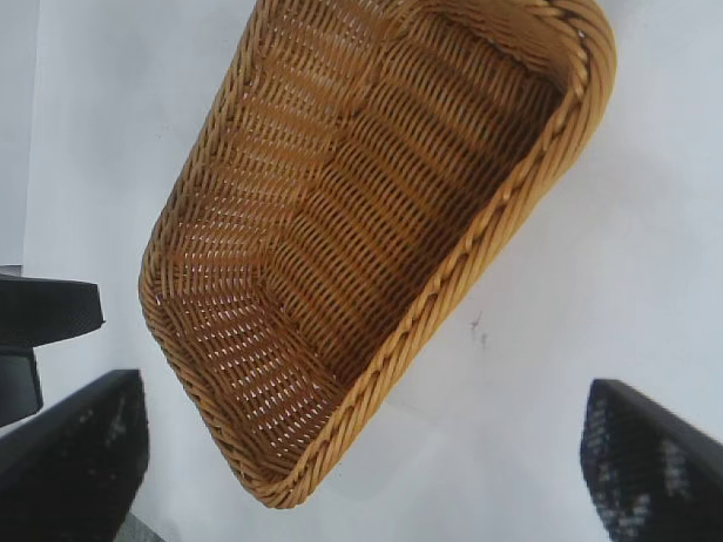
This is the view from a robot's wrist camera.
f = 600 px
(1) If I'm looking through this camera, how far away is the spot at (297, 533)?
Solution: 43.0cm.
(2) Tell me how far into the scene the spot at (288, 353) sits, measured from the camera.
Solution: Close to 39.1cm.
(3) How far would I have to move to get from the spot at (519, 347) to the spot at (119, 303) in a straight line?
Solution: 39.4cm
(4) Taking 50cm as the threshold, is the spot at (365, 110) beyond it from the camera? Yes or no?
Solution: No.
